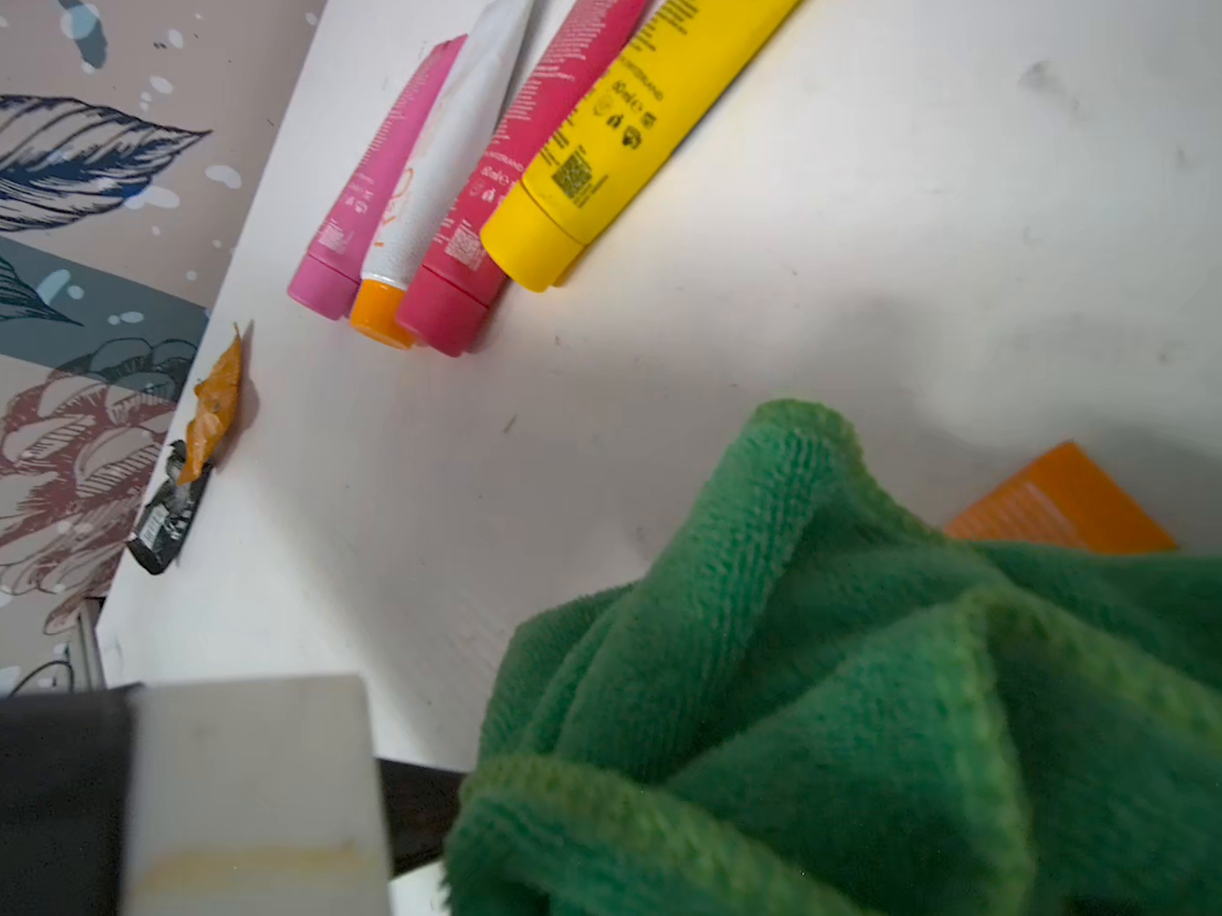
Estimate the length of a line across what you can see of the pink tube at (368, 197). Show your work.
Physical span ~ 13.6 cm
Edge pixels: (313, 310), (447, 41)
Span in pixels = sqrt((447 - 313)**2 + (310 - 41)**2) = 301 px
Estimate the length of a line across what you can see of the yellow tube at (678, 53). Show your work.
Physical span ~ 2.8 cm
Edge pixels: (644, 24), (722, 90)
Span in pixels = sqrt((722 - 644)**2 + (90 - 24)**2) = 102 px
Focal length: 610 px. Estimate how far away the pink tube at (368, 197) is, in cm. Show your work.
Distance from the camera = focal length * physical span / span in pixels = 610 * 13.6 / 301 = 27.6 cm
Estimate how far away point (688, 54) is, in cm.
15.7
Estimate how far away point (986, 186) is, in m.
0.111
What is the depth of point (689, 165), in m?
0.160
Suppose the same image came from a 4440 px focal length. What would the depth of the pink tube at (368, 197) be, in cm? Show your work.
Distance from the camera = focal length * physical span / span in pixels = 4440 * 13.6 / 301 = 200.6 cm
